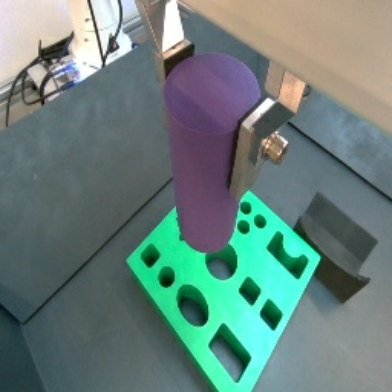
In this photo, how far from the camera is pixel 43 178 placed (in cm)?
38.7

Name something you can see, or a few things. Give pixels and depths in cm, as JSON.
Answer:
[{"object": "tall smooth purple cylinder", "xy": [207, 161], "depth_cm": 12.0}, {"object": "green block", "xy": [156, 265], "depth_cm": 39.0}]

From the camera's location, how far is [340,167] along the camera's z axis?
1.824ft

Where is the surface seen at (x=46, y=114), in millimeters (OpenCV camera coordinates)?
(-234, -102, 384)

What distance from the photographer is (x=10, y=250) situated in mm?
365

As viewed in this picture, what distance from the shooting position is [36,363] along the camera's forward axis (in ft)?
1.206

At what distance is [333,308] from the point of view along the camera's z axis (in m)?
0.410

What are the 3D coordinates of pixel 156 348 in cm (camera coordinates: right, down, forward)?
(-5.5, 18.0, 38.0)

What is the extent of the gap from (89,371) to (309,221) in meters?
0.444

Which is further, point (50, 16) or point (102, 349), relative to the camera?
point (50, 16)

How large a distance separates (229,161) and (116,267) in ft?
1.217

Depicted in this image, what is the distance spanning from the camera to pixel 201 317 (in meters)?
0.398

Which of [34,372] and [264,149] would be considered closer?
[264,149]

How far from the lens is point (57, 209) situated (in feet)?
1.325

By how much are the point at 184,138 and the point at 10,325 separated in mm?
410

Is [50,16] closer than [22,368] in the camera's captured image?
No

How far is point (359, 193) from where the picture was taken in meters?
0.522

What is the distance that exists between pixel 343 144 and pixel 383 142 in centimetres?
9.6
